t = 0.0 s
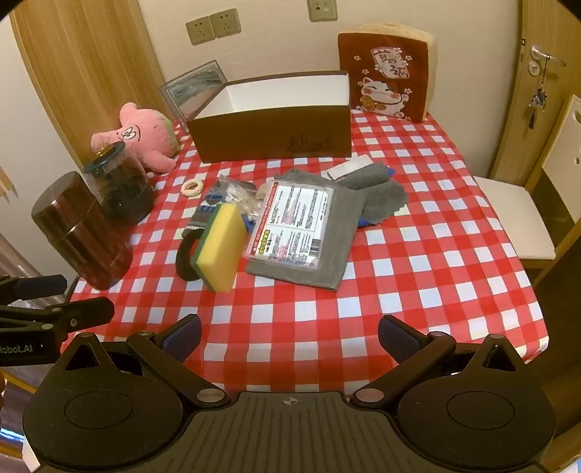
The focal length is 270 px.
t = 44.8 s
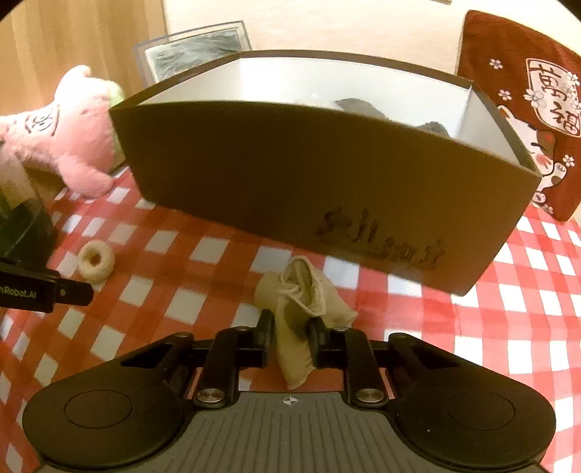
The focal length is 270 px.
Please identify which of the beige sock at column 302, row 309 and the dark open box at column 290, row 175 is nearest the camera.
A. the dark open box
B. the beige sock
B
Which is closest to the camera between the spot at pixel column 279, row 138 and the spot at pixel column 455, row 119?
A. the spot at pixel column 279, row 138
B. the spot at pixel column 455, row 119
A
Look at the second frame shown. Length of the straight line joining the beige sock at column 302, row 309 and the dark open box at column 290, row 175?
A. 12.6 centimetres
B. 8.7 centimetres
B
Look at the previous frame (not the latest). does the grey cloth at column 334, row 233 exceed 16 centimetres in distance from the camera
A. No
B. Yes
B
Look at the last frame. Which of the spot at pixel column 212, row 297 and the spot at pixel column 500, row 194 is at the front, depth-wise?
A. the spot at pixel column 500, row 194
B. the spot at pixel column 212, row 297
A
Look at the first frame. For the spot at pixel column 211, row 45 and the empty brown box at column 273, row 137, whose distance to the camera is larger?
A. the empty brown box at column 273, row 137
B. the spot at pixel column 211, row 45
B
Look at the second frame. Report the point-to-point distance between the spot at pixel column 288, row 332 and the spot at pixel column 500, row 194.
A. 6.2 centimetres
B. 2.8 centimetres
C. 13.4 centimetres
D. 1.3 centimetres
C
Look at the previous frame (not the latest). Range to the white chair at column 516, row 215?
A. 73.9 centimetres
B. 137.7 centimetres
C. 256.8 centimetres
A
